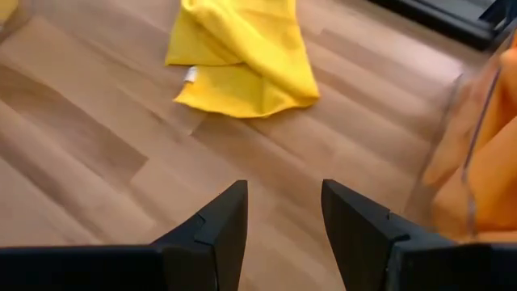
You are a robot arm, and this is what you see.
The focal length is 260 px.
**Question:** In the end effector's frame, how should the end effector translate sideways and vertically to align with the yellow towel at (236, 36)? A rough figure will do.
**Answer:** left 4cm, up 7cm

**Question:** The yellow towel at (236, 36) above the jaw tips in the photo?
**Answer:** yes

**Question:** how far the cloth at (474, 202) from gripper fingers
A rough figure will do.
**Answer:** ~16cm

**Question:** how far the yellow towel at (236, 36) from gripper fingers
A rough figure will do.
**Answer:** ~22cm

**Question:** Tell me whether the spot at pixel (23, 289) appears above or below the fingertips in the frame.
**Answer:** below

